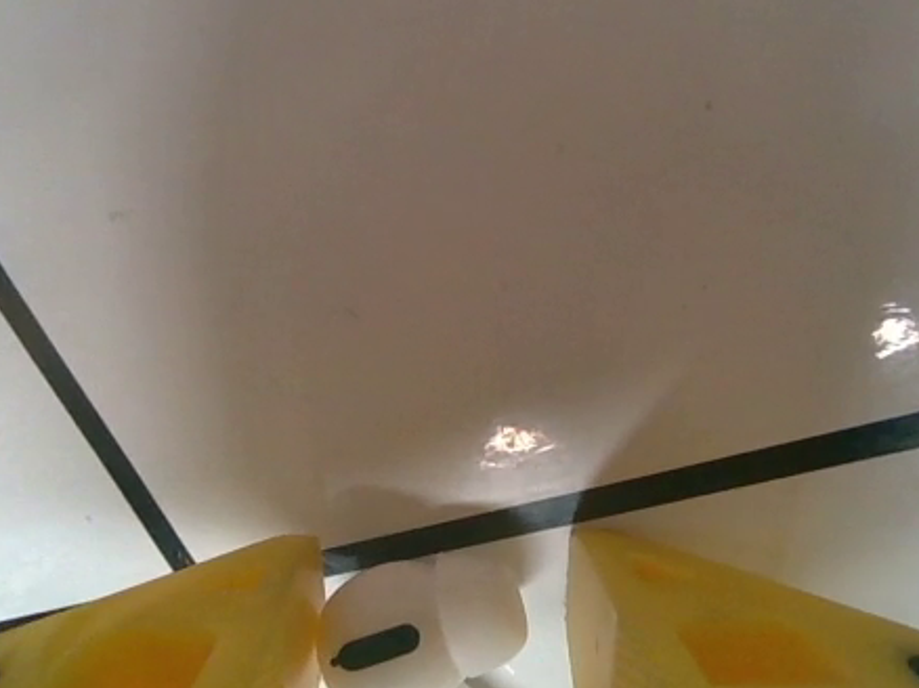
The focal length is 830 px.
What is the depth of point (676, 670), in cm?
6.2
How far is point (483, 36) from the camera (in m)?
0.07
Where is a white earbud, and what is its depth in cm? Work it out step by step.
Pixel: (410, 628)
Edges: (319, 637), (506, 660)
Apparent span = sqrt((506 - 319)^2 + (660 - 637)^2) = 188 px
Physical span: about 2.0 cm
Depth = focal length * physical span / apparent span = 830 * 2.0 / 188 = 8.8 cm
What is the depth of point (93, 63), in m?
0.08
